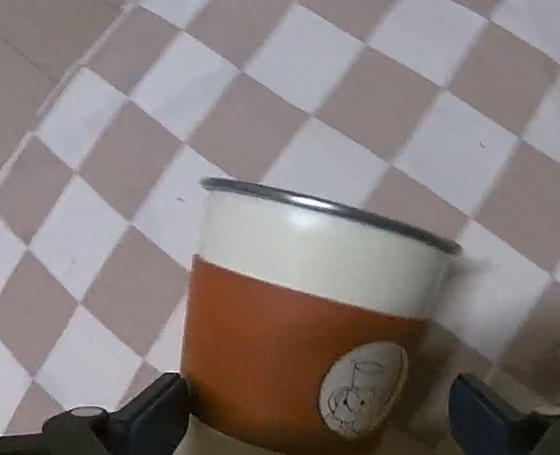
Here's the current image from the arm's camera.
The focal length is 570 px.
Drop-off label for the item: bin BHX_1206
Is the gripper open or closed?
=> It is open.
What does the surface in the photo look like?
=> A brown and white checkered surface
Need to know the nearer one: the cup near column 314, row 321 or the spot at column 119, row 276.
=> the cup near column 314, row 321
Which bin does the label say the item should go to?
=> The item should go to bin BHX_1206.
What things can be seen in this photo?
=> A cream and brown cup with a dark rim, a checkered surface, and the dark tips of a gripper.
In this image, which is closer: the checkered cloth near column 475, row 37 or the spot at column 11, row 22?
=> the checkered cloth near column 475, row 37
